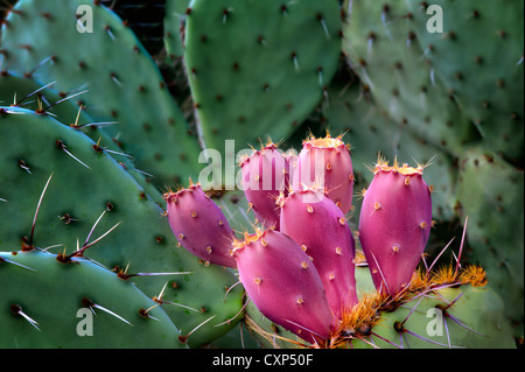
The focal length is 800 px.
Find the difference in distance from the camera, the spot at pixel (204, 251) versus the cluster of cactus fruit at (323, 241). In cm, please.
7.0 centimeters
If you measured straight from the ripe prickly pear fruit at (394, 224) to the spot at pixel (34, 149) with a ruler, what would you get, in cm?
21.9 centimeters
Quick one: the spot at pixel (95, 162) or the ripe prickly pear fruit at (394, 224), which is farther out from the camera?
the spot at pixel (95, 162)
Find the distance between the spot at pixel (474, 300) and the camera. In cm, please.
44.4 centimeters
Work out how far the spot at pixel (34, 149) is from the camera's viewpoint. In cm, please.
48.4 centimeters
